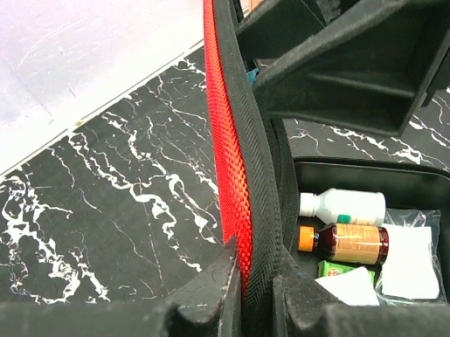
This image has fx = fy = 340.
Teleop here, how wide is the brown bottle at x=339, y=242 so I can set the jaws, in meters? 0.041 meters
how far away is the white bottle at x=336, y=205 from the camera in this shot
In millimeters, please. 405 millimeters
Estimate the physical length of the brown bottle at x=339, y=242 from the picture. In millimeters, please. 98 millimeters
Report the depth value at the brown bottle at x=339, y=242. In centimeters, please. 38.0 centimeters
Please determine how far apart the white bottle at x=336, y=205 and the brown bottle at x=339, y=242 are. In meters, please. 0.048 meters
